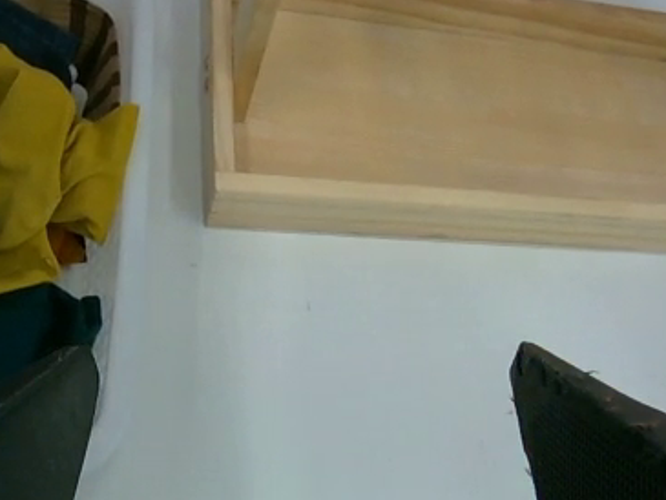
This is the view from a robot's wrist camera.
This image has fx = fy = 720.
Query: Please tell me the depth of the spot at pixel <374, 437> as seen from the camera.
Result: approximately 0.471 m
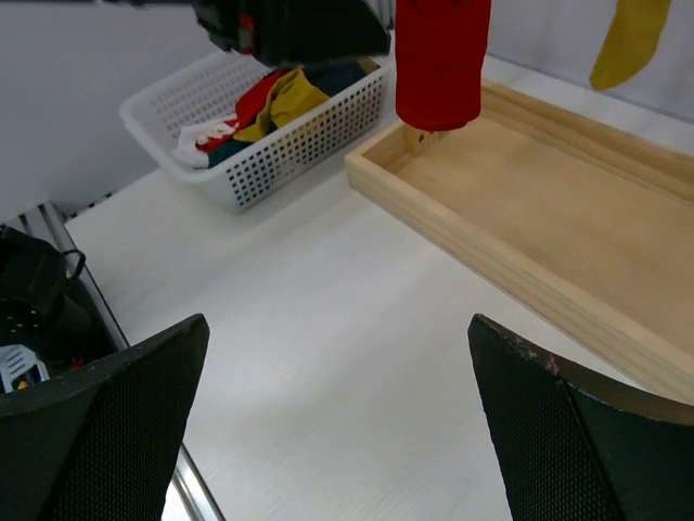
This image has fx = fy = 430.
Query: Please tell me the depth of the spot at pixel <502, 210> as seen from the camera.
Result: approximately 0.503 m
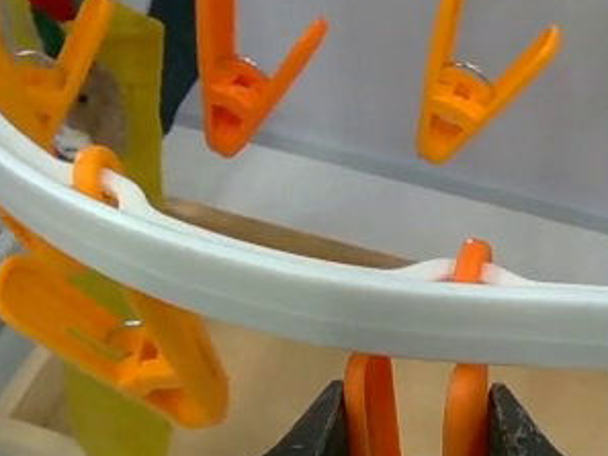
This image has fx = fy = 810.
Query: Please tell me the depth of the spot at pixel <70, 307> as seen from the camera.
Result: approximately 0.158 m
